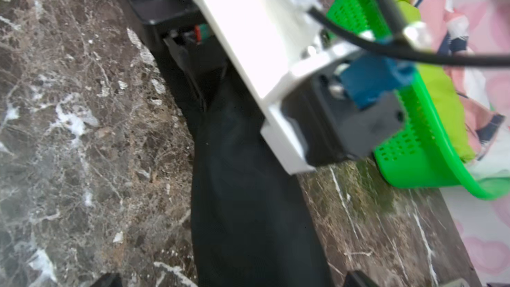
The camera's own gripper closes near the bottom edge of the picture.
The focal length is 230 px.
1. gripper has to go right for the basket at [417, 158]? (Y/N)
Y.
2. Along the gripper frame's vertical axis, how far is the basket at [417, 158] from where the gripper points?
0.046m down.
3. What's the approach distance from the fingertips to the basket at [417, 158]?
About 0.196m.
